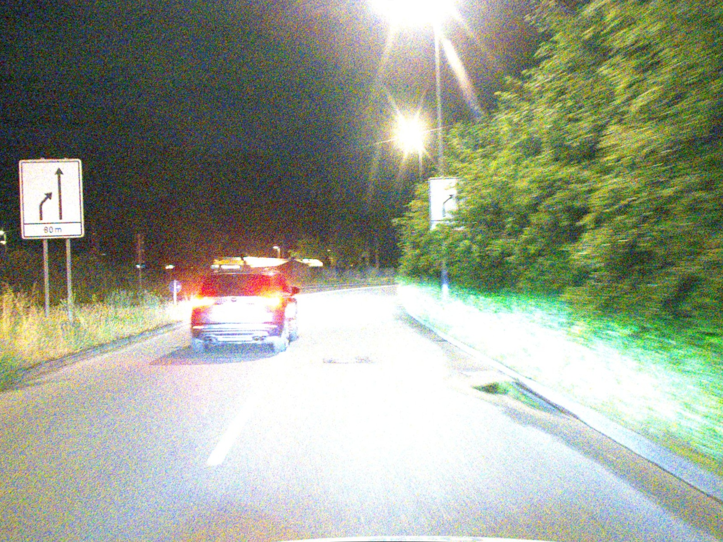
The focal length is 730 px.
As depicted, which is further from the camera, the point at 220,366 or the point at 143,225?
the point at 143,225

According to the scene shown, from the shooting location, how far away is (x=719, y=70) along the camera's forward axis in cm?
885

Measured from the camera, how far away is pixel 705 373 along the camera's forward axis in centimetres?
723

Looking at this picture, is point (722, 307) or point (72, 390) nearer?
point (722, 307)

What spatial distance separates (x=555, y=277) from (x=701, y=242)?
17.3 ft

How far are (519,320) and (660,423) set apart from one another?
8.06 m

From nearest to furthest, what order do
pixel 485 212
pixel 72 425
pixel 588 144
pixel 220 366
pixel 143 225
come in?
1. pixel 72 425
2. pixel 220 366
3. pixel 588 144
4. pixel 485 212
5. pixel 143 225

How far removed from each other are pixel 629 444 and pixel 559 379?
239cm

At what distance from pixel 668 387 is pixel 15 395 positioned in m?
7.84

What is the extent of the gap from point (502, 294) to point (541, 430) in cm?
1027

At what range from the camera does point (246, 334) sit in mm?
12861

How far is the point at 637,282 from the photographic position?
9.93 meters

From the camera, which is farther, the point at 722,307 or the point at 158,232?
the point at 158,232

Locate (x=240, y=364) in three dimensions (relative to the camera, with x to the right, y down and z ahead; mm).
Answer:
(-2047, 1513, 12445)

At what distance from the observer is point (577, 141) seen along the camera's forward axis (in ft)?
43.9

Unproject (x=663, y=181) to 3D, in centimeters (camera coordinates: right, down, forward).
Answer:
(399, -113, 952)

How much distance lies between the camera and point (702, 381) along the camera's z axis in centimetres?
704

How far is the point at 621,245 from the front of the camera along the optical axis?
368 inches

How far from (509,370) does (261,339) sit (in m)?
4.75

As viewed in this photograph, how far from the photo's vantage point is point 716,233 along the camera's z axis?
317 inches

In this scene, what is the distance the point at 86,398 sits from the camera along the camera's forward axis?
925 cm

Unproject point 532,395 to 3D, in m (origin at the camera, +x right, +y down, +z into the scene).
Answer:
(2.18, 1.51, 9.24)

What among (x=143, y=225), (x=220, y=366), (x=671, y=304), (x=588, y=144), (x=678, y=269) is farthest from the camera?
(x=143, y=225)
